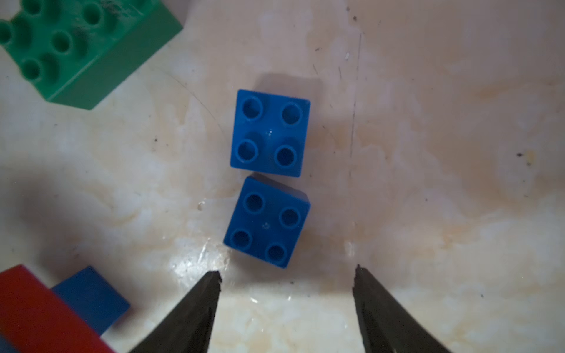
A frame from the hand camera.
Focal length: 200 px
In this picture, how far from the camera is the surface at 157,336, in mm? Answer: about 61 millimetres
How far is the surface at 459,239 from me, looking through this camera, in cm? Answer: about 11.2 centimetres
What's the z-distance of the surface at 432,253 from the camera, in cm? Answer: about 11.2 centimetres
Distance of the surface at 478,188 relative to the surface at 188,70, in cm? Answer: about 16.9 centimetres
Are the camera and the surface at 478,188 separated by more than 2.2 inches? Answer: yes
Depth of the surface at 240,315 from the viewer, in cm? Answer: about 11.5 centimetres
